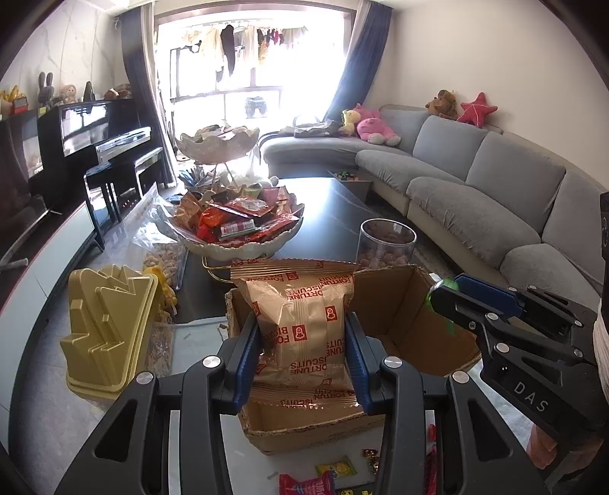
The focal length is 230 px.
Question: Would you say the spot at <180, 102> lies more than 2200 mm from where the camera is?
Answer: yes

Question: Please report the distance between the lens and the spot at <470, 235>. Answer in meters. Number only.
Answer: 0.80

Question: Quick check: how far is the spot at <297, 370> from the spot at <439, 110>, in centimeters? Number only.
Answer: 227

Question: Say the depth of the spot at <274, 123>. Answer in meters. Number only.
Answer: 3.55

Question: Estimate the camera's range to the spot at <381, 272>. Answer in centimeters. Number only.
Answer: 26

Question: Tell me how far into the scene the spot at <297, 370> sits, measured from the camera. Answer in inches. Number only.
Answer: 4

